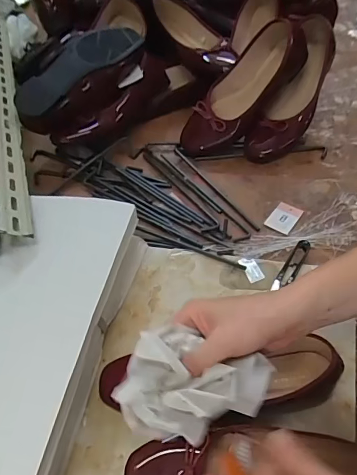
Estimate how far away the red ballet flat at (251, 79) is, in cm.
62.6
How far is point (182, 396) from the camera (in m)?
0.282
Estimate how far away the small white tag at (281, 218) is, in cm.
57.2
